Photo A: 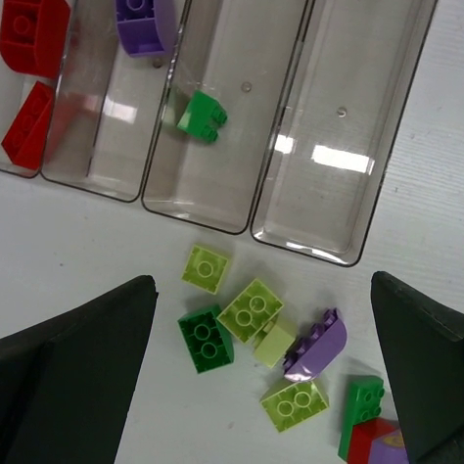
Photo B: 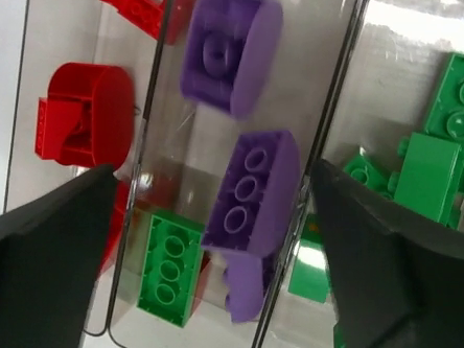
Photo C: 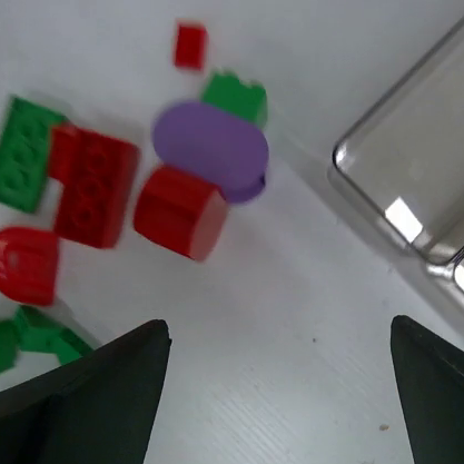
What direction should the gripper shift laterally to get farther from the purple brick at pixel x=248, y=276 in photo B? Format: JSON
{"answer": "left"}

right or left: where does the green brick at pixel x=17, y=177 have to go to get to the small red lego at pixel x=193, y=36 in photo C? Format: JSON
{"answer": "right"}

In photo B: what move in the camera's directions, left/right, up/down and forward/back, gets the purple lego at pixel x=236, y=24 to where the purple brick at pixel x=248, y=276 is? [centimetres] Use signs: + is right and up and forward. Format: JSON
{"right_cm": 1, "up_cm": -12, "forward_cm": 2}

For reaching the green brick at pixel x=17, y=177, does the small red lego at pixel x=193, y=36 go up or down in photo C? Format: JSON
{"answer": "down"}

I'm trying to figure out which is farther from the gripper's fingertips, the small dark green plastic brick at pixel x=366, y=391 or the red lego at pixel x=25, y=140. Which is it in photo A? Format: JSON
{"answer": "red lego"}

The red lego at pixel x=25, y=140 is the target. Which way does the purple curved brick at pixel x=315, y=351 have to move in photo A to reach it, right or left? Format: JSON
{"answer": "left"}

